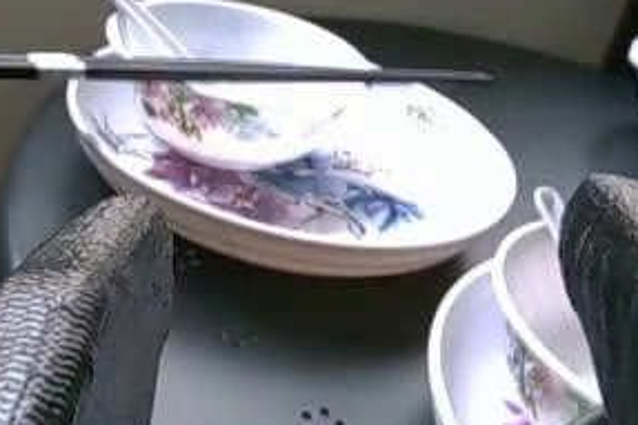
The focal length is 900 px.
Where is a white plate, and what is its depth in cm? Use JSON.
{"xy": [410, 181], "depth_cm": 46.7}
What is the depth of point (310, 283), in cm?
38.5
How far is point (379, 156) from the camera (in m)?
0.484
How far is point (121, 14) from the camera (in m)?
0.455
